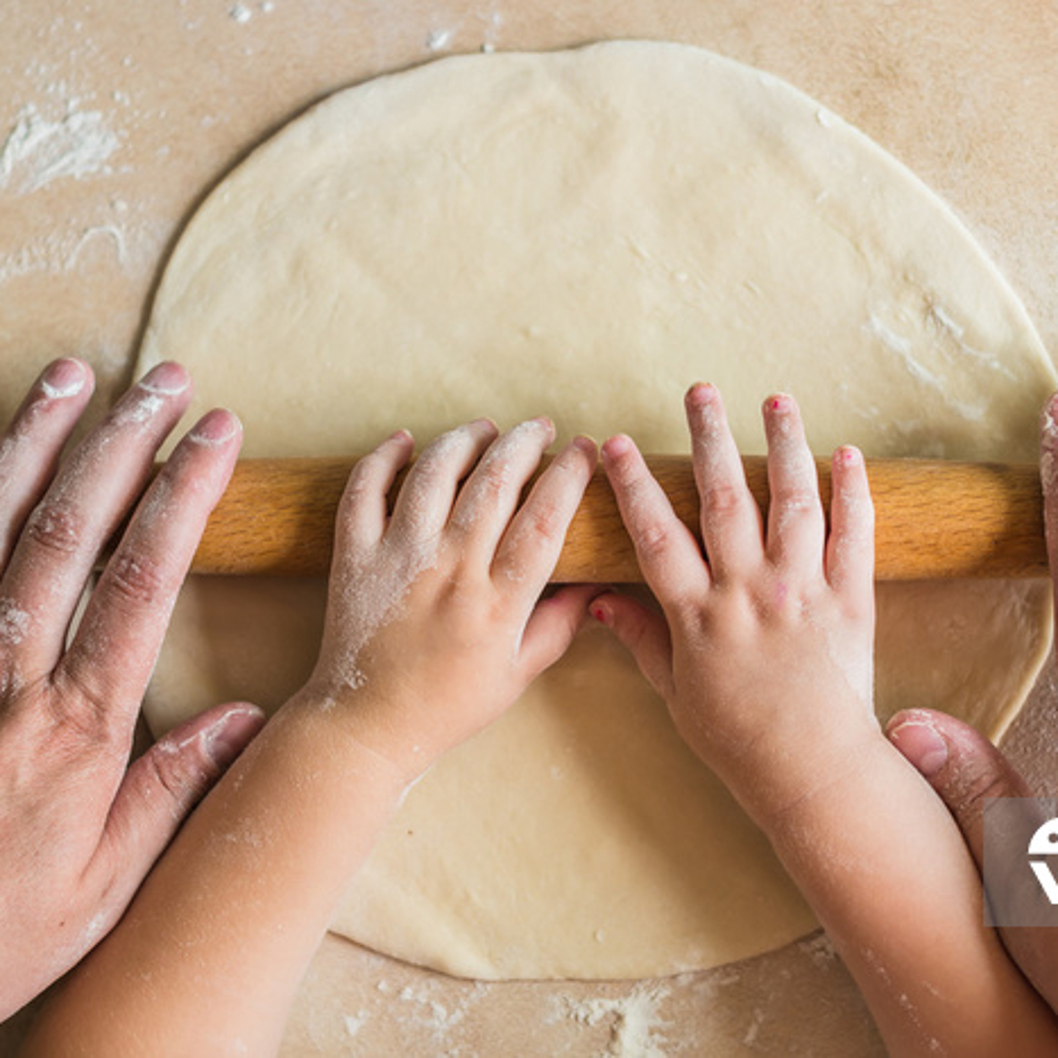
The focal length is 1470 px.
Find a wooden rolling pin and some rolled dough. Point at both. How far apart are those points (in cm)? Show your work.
Wooden rolling pin: at (599, 547), depth ≈ 36.6 cm
Rolled dough: at (601, 340), depth ≈ 39.1 cm
Gap in the image plane ≈ 5.5 cm
Depth gap = 39.1 - 36.6 = 2.5 cm
Total distance = √(gap in the image plane² + depth gap²) = √(5.5² + 2.5²) = 6.0 cm
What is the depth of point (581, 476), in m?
0.36
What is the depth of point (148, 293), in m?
0.42
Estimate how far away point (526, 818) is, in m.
0.39
